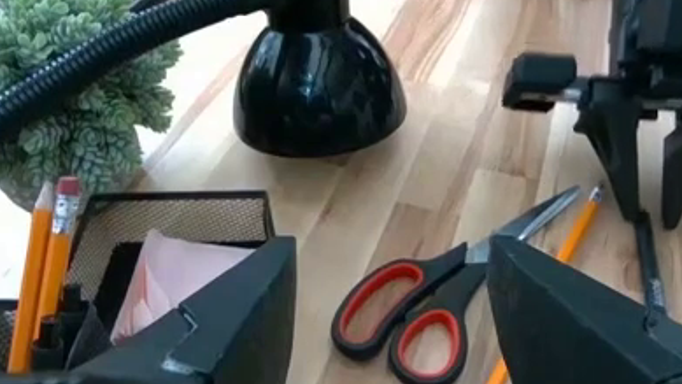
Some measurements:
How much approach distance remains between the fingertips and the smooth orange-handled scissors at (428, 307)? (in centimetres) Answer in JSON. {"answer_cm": 18.2}
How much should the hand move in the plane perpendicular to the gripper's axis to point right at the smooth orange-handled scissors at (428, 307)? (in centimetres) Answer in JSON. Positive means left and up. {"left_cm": -3.3, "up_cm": -13.1}
